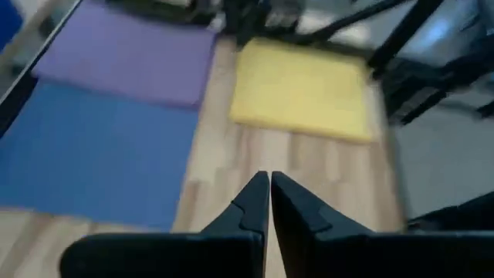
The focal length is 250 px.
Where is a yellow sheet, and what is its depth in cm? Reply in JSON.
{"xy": [301, 85], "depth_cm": 57.8}
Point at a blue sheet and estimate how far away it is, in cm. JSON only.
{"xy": [95, 147], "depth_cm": 43.3}
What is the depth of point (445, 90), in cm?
69.3
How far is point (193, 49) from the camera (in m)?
0.575
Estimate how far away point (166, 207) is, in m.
0.407
